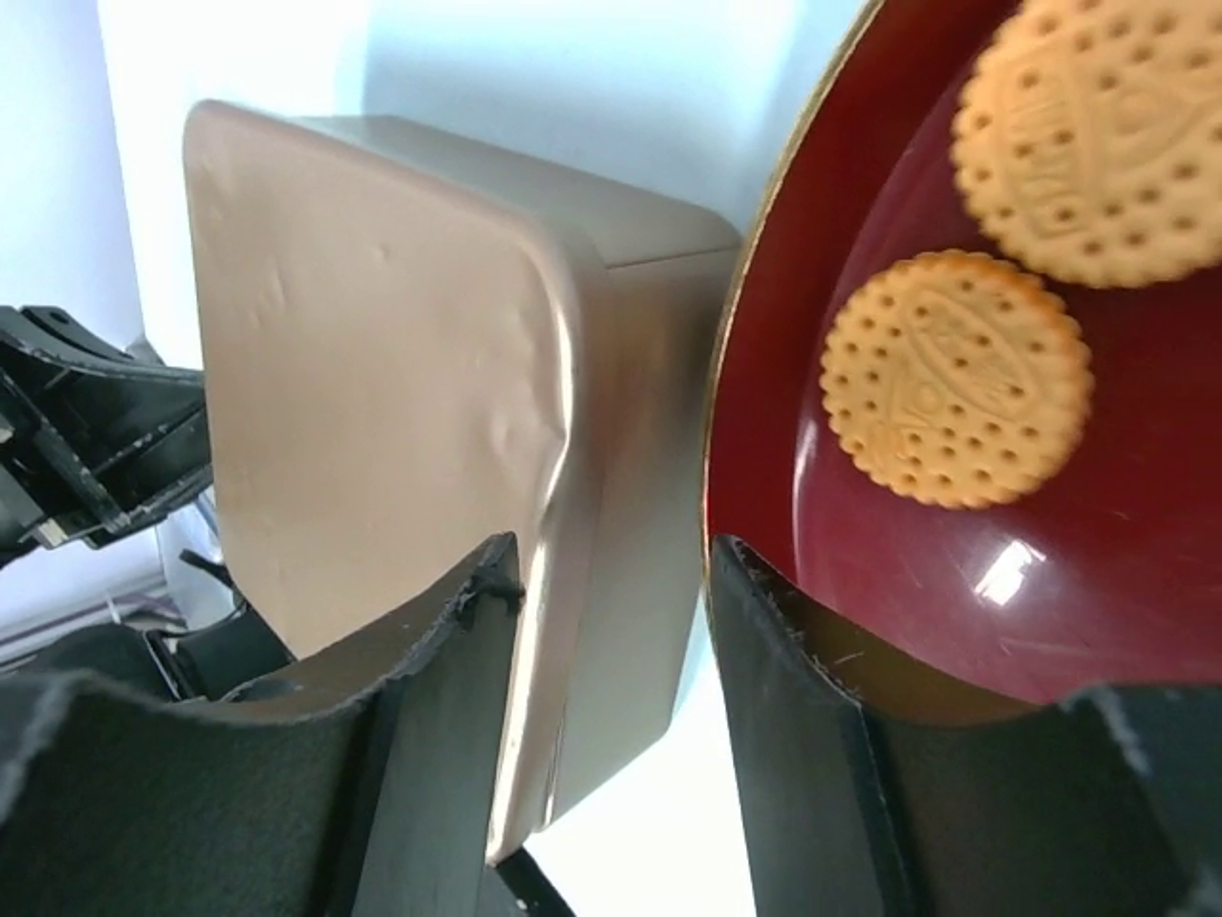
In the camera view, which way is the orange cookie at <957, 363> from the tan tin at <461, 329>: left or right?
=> right
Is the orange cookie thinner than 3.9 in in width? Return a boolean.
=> true
